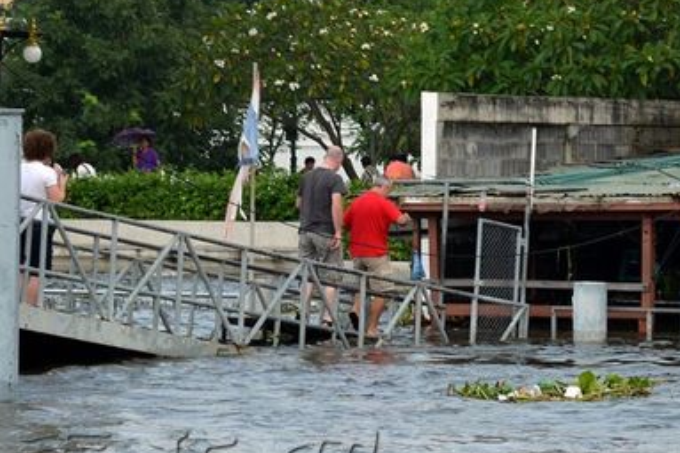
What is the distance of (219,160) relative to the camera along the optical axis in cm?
6631

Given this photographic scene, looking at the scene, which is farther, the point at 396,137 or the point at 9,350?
the point at 396,137

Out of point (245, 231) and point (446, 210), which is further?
point (245, 231)

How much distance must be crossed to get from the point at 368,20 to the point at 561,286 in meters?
36.1

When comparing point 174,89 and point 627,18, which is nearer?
point 627,18

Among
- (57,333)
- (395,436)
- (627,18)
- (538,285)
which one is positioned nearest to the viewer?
(395,436)

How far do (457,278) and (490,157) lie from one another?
289cm

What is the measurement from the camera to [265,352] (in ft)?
75.0

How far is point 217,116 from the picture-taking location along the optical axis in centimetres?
6267

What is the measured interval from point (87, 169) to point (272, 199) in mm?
4838

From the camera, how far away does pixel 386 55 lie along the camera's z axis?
60.9 metres

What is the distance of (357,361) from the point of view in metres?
22.2

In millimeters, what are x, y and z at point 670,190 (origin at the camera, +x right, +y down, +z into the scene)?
(3625, -390, 26464)

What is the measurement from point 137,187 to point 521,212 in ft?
66.5

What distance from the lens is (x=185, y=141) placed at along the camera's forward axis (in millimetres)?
65993

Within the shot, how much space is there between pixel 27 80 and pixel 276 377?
144ft

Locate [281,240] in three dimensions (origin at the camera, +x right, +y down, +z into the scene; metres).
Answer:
(-1.04, 0.25, 42.95)

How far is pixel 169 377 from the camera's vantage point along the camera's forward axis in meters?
20.2

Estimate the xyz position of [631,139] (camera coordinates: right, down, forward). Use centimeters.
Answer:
(400, -119, 3309)

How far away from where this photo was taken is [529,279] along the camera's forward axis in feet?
96.1

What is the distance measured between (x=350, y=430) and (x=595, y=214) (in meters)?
10.9

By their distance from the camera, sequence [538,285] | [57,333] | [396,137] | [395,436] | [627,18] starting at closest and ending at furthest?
[395,436]
[57,333]
[538,285]
[627,18]
[396,137]

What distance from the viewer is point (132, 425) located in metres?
16.4
